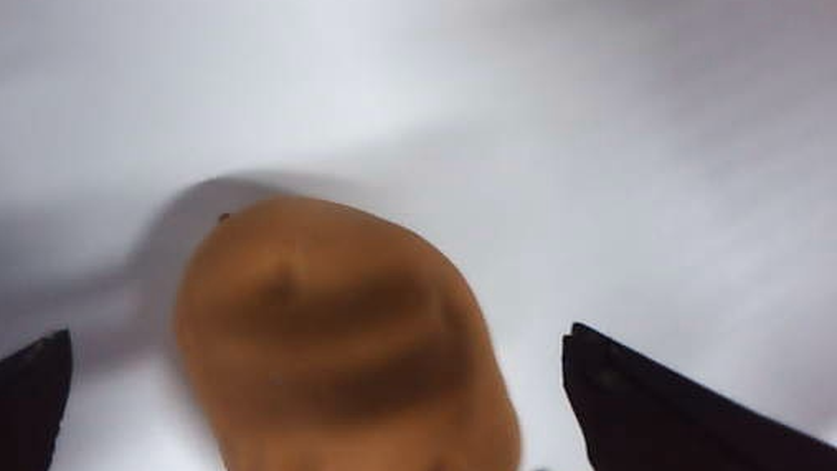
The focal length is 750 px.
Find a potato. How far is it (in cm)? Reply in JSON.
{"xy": [344, 372], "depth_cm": 14.8}
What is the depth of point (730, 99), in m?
0.279
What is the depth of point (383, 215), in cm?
22.6
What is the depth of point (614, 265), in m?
0.252
